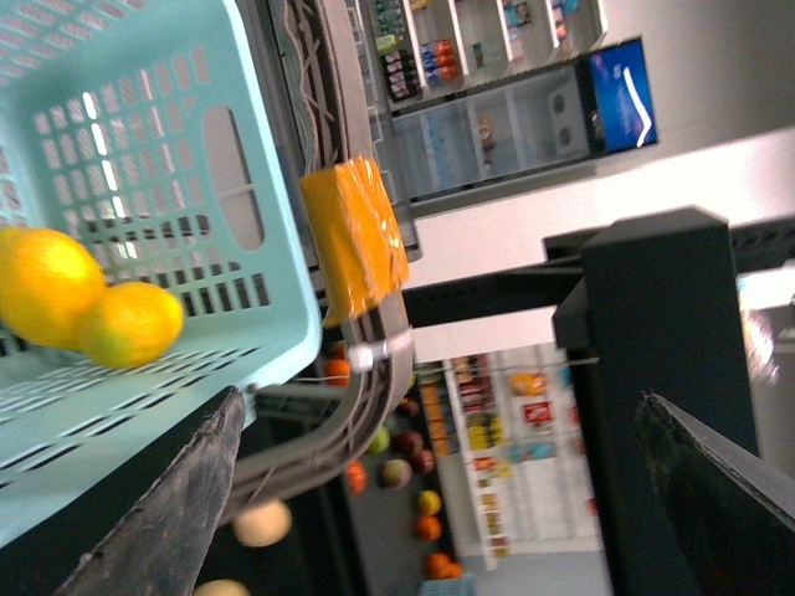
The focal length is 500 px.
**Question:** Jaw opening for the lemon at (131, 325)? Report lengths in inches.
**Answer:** ~2.1 inches.

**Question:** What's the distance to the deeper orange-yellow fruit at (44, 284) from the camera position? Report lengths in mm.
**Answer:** ~308 millimetres.

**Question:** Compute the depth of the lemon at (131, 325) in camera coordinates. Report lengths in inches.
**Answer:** ~12.5 inches.

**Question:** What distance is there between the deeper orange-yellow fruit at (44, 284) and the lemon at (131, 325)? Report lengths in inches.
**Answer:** ~2.2 inches.

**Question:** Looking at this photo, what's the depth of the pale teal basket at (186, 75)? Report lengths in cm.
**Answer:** ~35.3 centimetres.

